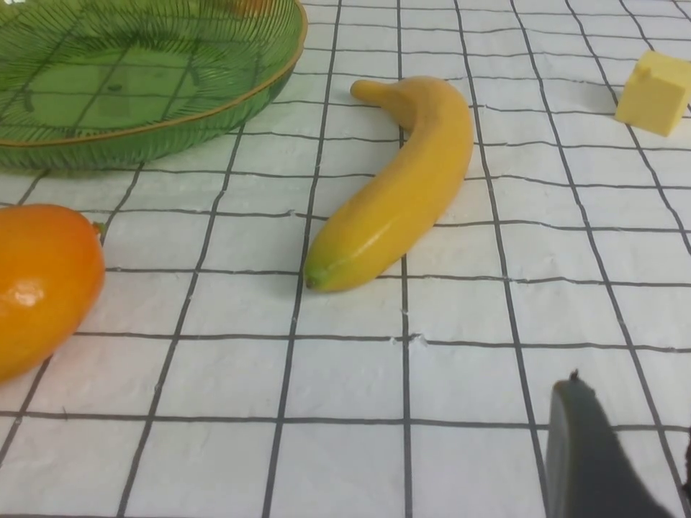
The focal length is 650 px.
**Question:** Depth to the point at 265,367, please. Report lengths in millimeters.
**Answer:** 268 mm.

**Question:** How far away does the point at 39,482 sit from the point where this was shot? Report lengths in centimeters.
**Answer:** 23.3 cm.

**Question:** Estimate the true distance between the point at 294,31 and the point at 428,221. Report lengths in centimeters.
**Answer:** 19.6 cm.

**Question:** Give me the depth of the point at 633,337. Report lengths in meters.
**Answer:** 0.276 m.

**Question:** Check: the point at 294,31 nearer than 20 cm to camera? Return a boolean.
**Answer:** False

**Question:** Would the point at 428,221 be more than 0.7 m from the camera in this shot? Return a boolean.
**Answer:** False

